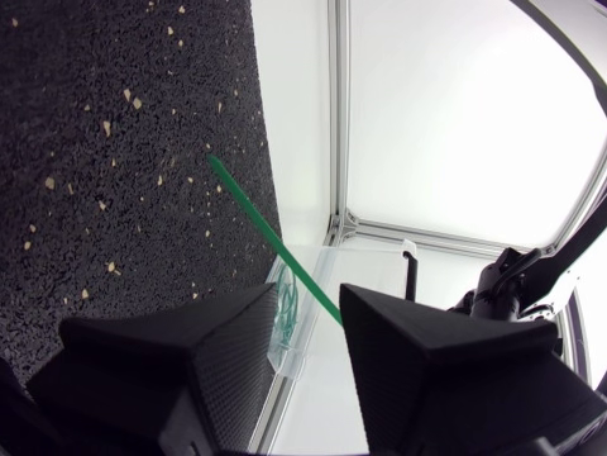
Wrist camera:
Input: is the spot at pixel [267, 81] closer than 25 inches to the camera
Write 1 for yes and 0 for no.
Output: 1
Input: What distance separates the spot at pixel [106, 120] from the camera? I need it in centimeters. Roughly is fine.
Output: About 11 centimeters.
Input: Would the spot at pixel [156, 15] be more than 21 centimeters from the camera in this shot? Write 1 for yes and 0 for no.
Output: 0
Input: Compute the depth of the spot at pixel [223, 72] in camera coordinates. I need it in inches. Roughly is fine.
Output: It's 7 inches away.
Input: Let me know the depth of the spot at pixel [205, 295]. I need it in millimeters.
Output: The spot at pixel [205, 295] sits about 226 millimeters away.
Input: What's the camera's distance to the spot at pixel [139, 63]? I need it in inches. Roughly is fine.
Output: 4 inches, roughly.
